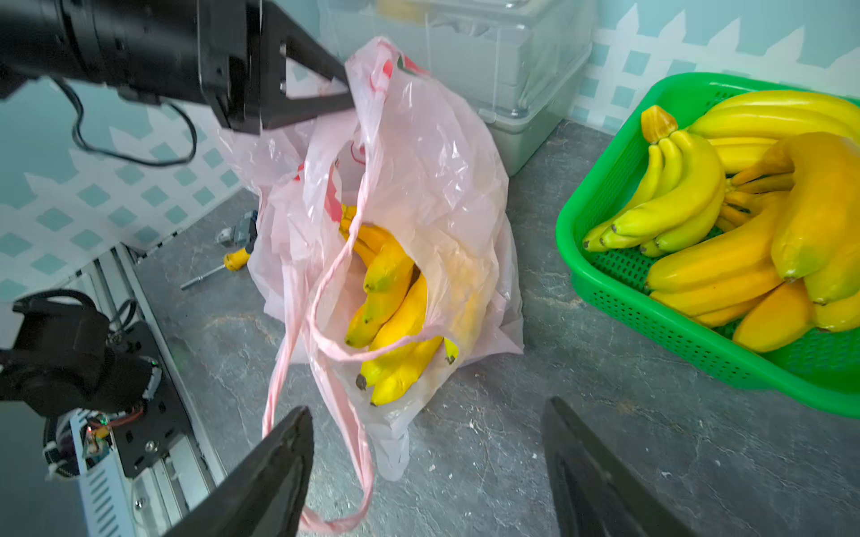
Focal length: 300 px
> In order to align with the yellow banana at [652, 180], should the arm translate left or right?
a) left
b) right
b)
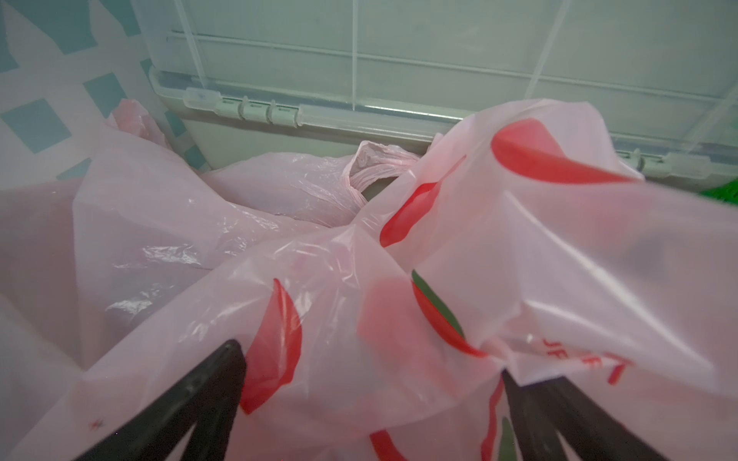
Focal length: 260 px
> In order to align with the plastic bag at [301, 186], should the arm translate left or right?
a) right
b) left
b)
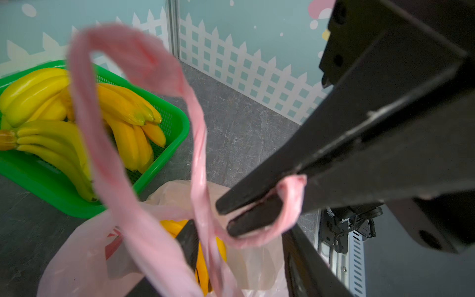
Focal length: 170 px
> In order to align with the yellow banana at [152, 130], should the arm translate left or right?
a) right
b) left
b)
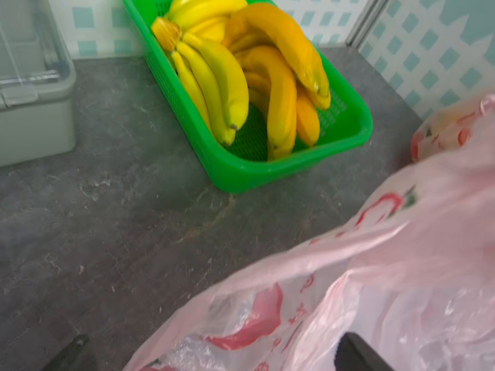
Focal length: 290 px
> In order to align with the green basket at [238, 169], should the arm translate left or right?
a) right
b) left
a)
